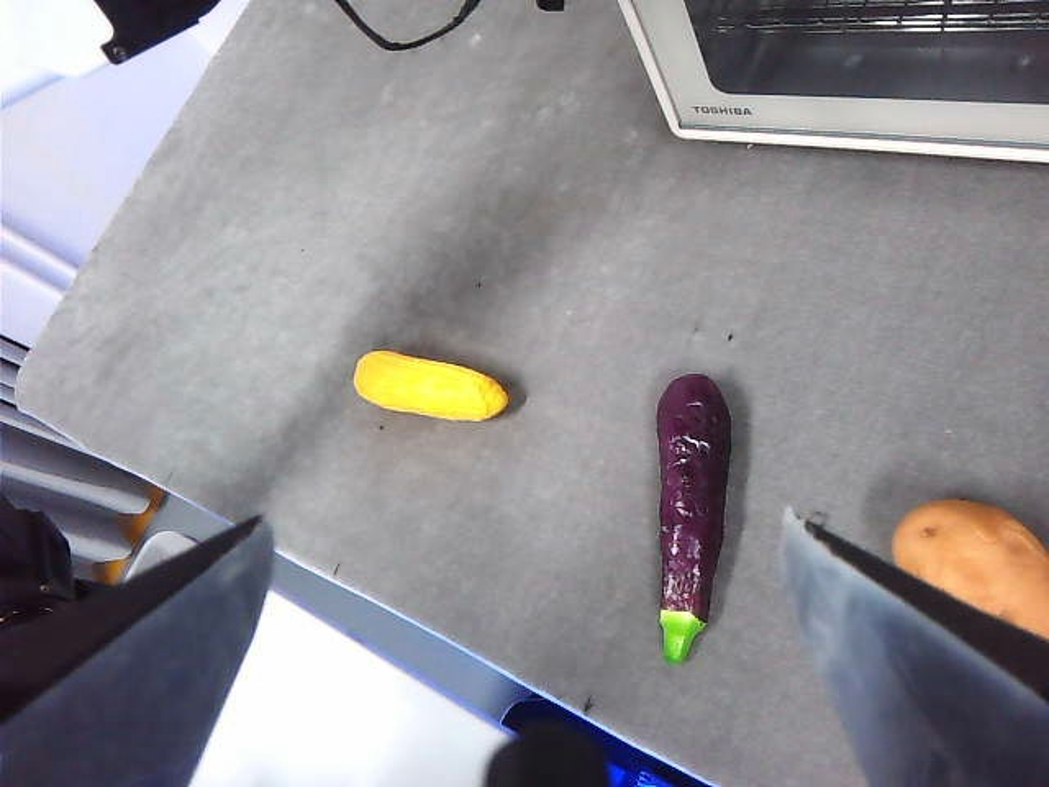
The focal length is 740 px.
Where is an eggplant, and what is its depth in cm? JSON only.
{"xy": [694, 425], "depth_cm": 43.7}
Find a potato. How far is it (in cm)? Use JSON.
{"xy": [967, 548], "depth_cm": 33.9}
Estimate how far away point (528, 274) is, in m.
0.586
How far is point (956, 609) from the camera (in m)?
0.098
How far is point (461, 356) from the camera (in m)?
0.582
